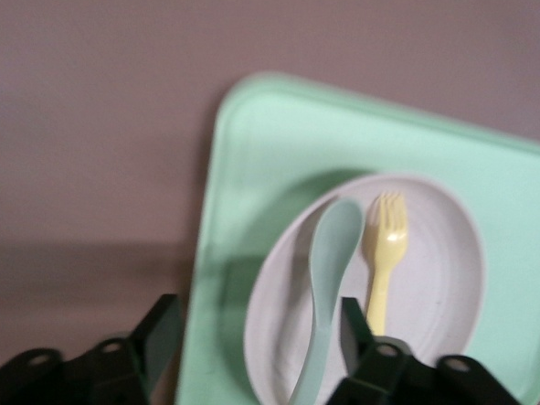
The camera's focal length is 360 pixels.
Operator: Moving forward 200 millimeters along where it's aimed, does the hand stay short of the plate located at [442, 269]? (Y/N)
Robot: N.
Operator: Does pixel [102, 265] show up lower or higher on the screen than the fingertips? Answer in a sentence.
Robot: In the 2D image, pixel [102, 265] appears higher than the fingertips.
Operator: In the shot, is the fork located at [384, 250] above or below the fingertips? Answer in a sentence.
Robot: The fork located at [384, 250] appears above the fingertips in the shot.
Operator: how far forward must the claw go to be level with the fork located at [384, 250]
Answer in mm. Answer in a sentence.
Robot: For the fingertips to be even with the fork located at [384, 250], the arm must advance 84 millimeters.
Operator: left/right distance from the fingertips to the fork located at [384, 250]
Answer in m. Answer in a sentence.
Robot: The left/right displacement of the fork located at [384, 250] relative to the tool tip is 0.082 meters right.
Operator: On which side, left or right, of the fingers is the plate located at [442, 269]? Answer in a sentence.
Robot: To reach the plate located at [442, 269], the hand has to go right.
